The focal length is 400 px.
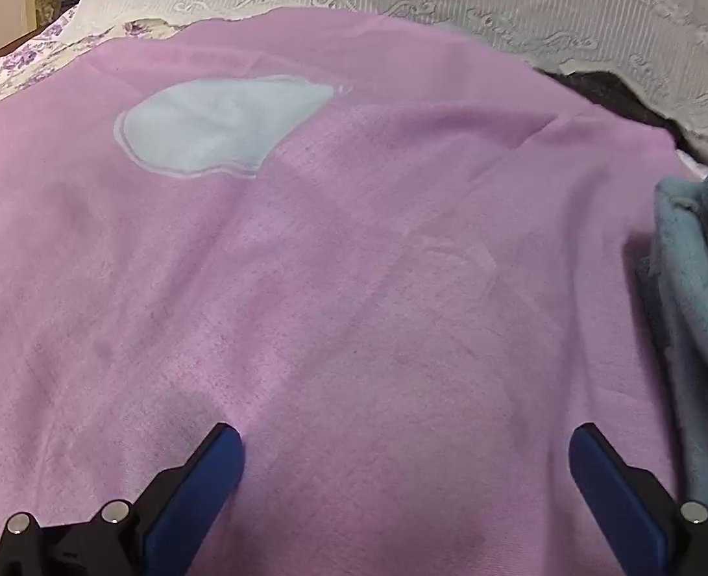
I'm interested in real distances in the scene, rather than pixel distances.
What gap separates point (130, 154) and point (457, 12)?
0.465 m

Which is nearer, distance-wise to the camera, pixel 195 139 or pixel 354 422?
pixel 354 422

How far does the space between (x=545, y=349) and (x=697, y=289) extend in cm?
7.5

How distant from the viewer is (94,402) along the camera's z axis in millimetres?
114

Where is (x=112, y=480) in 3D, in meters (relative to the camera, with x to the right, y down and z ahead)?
(-0.079, 0.058, 0.099)

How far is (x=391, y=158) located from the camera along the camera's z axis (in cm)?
21.3

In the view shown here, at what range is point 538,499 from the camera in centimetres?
10.9

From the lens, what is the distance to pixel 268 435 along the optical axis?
0.380 ft

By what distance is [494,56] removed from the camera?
1.199ft

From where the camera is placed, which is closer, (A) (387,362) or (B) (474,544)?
(B) (474,544)

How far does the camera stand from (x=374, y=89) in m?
0.275

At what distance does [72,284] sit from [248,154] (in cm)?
11.8

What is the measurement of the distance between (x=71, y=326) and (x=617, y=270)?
0.280m

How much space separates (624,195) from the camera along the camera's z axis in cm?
25.2

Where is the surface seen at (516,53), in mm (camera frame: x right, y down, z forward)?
(210, -330, 448)

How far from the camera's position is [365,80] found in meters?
0.303

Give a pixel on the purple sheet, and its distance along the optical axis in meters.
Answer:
[377, 294], 0.155 meters

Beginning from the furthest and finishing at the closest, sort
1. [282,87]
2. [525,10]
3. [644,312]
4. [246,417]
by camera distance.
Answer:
[525,10] → [282,87] → [644,312] → [246,417]
